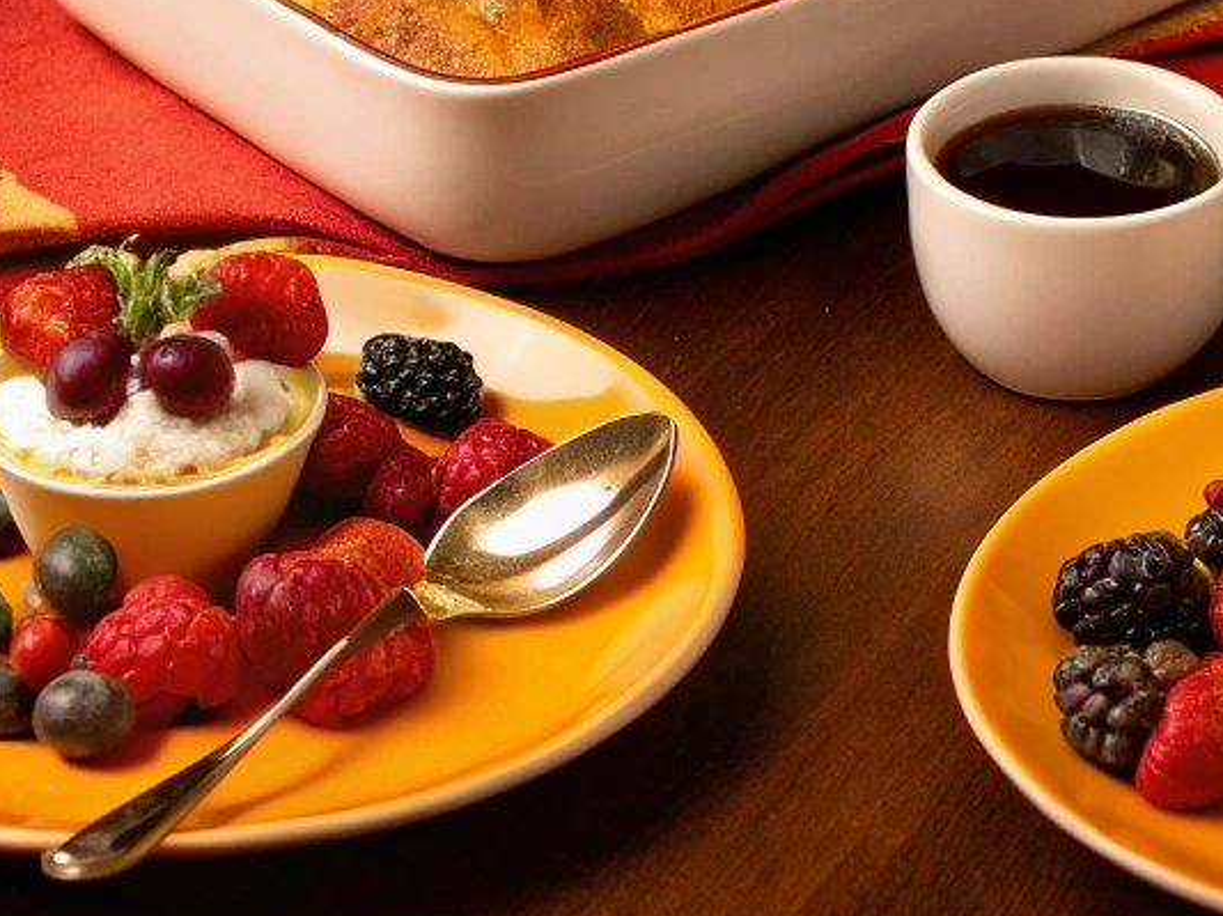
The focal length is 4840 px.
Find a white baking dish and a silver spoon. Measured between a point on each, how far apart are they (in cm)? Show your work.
White baking dish: at (723, 63), depth ≈ 100.6 cm
Silver spoon: at (460, 577), depth ≈ 88.6 cm
Difference in the image plane ≈ 10.2 cm
Depth difference = 100.6 − 88.6 = 12.0 cm
Distance = √(difference in the image plane² + depth difference²) = √(10.2² + 12.0²) = 15.7 cm
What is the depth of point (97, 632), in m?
0.86
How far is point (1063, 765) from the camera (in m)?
0.85
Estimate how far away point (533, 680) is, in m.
0.87
